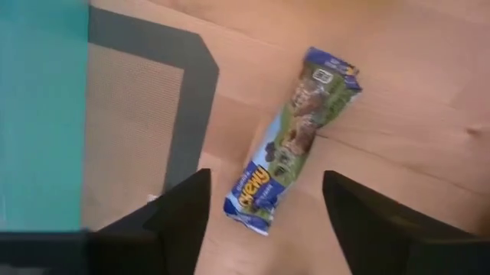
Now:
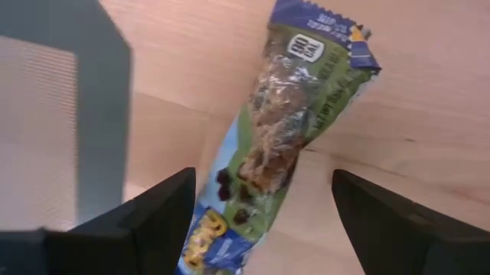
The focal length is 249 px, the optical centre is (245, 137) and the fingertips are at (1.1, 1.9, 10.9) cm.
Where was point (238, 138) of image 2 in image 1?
[281, 122]
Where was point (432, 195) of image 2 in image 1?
[397, 170]
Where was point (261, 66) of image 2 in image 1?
[297, 83]
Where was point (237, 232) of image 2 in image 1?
[276, 180]
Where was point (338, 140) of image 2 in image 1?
[340, 129]
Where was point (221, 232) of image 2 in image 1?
[265, 181]
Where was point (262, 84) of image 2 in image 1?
[298, 93]
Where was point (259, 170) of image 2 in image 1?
[293, 142]
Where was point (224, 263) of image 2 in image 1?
[264, 202]
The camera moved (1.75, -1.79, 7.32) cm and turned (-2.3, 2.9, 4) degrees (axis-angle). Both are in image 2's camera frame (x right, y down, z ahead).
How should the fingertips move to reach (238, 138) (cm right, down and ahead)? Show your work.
Same point in image 1: (281, 122)
Lens distortion: small
Without the rotation = (281, 122) rotated by (2.3, -2.9, -4) degrees = (267, 110)
Disparity in x = 267 - 238 = 29 px
Pixels from centre = 267 - 245 = 22 px
Depth = (focal length * move right - pixels from centre * move ahead) / disparity = (249 * 1.75 - 22 * 7.32) / 29 = (435.75 - 161.04) / 29 = 274.71 / 29 = 9.5 cm
Right of the camera = (x - centre x) * depth / focal length = (238 - 245) * 9.5 / 249 = -0.3 cm
Down from the camera = (y - centre y) * depth / focal length = (138 - 137) * 9.5 / 249 = 0.0 cm
Offset = (right, down, depth) - fingertips = (-0.3, 0.0, 9.5) - (1.1, 1.9, 10.9) = (-1.4, -1.9, -1.4) cm
If I closed now, would that point be between the fingertips? no
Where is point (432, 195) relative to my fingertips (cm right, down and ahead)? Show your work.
Same point in image 1: (397, 170)
Lens distortion: small
Without the rotation = (397, 170) rotated by (2.3, -2.9, -4) degrees = (381, 149)
Disparity in x = 381 - 432 = -51 px
Pixels from centre = 381 - 245 = 136 px
Depth = (focal length * move right - pixels from centre * move ahead) / disparity = (249 * 1.75 - 136 * 7.32) / (-51) = (435.75 - 995.52) / (-51) = -559.77 / (-51) = 11.0 cm
Right of the camera = (x - centre x) * depth / focal length = (432 - 245) * 11.0 / 249 = 8.3 cm
Down from the camera = (y - centre y) * depth / focal length = (195 - 137) * 11.0 / 249 = 2.6 cm
Offset = (right, down, depth) - fingertips = (8.3, 2.6, 11.0) - (1.1, 1.9, 10.9) = (7.2, 0.7, 0.1) cm
If I closed now, would that point be between the fingertips? no
